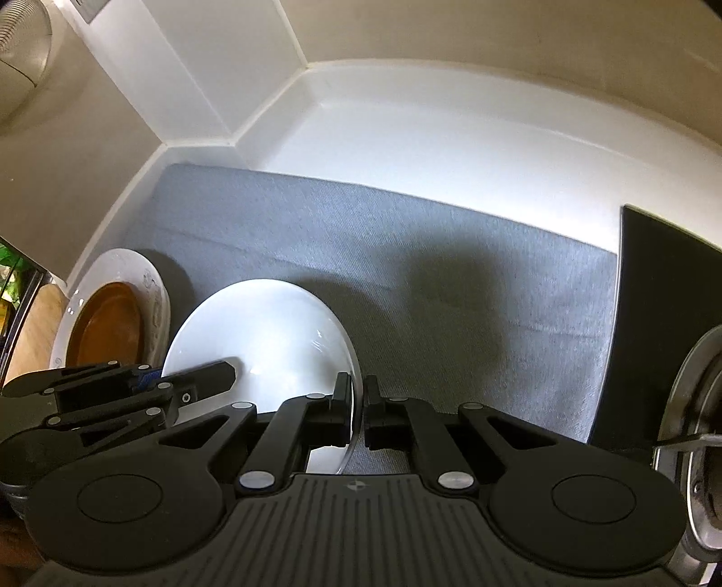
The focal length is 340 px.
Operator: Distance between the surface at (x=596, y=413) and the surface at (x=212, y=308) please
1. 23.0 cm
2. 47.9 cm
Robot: 1
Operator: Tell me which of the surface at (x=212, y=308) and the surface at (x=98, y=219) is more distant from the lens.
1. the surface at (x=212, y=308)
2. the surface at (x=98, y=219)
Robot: 2
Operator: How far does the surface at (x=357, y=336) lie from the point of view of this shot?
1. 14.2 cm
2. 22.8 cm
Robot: 2
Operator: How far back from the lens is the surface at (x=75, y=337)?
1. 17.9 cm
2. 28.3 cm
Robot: 2
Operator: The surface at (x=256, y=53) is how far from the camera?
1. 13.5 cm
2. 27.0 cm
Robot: 2
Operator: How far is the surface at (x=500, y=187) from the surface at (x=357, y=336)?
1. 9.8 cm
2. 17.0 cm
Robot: 2
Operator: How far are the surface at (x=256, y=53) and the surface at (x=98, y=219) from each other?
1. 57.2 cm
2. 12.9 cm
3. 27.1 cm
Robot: 3
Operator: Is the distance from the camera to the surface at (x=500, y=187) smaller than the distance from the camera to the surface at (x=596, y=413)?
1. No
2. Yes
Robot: 1
